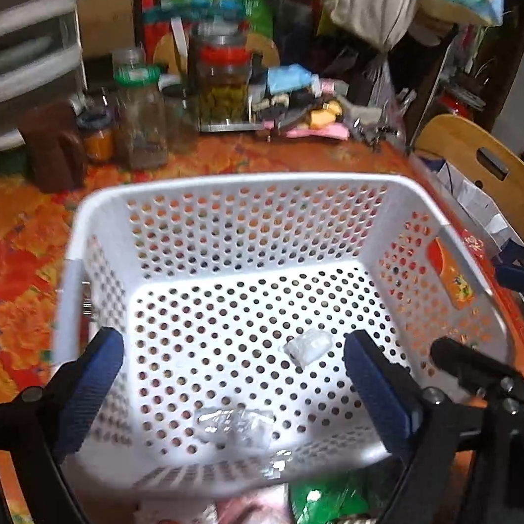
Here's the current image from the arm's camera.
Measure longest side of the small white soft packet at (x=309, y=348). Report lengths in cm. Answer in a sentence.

I'd put the small white soft packet at (x=309, y=348) at 4.2 centimeters.

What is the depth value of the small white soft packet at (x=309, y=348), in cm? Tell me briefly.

Looks like 24.7 centimeters.

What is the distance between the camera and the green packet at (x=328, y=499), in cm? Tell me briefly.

17.5 centimeters, roughly.

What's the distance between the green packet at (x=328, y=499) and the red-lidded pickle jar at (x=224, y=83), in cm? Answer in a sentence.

They're about 56.4 centimeters apart.

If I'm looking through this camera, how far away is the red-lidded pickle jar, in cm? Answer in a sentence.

The red-lidded pickle jar sits about 45.9 centimeters away.

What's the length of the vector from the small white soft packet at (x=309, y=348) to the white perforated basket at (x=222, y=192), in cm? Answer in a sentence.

They're about 15.0 centimeters apart.

